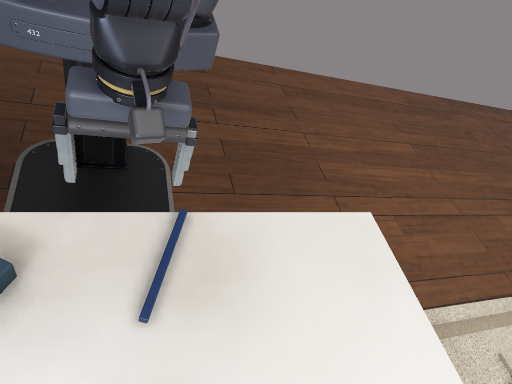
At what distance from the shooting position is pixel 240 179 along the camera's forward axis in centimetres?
170.7

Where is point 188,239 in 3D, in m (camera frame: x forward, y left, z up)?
(0.518, 0.102, -0.072)

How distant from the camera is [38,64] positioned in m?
1.788

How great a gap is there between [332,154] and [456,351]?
118.4cm

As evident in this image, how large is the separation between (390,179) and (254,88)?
1.073 meters

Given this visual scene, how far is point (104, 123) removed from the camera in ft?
1.065

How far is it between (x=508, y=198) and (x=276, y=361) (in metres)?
2.690

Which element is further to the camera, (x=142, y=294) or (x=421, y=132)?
(x=421, y=132)

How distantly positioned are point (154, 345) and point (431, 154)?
2.575 m

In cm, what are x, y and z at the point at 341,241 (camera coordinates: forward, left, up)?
(61.7, -15.4, -8.9)

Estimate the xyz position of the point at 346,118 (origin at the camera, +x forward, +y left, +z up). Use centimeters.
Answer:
(245.8, -65.1, 52.9)

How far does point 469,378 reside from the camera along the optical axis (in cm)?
136.3

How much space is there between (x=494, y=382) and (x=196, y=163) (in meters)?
1.586

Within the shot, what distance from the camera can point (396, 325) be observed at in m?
0.536

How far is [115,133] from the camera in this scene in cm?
33.7

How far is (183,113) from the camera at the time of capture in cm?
33.6

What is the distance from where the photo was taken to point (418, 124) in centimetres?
277.3

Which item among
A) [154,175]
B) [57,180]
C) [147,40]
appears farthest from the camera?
[154,175]

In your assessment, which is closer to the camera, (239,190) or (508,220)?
(239,190)

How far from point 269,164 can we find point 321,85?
3.796 feet

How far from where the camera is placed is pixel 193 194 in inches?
60.95

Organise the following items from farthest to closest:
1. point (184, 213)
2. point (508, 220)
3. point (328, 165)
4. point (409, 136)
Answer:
point (409, 136) → point (508, 220) → point (328, 165) → point (184, 213)

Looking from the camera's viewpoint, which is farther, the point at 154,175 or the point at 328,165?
the point at 328,165
